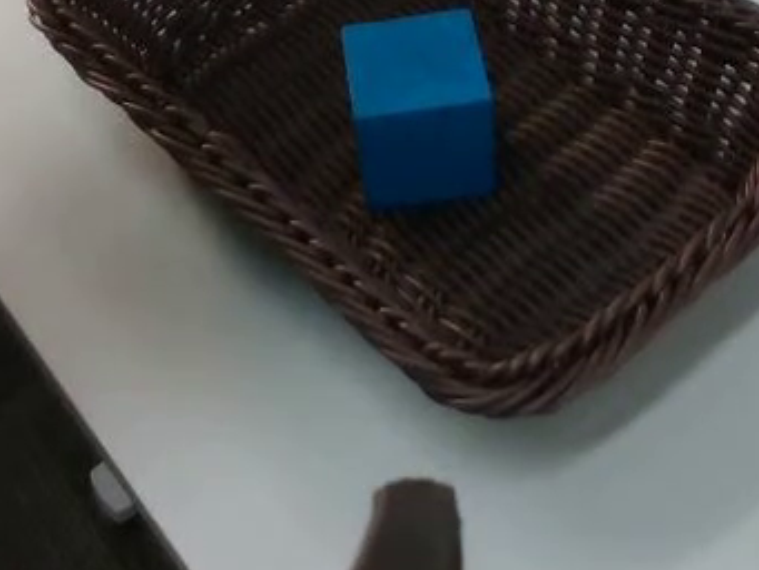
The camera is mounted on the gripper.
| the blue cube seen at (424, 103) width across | 5.1 cm |
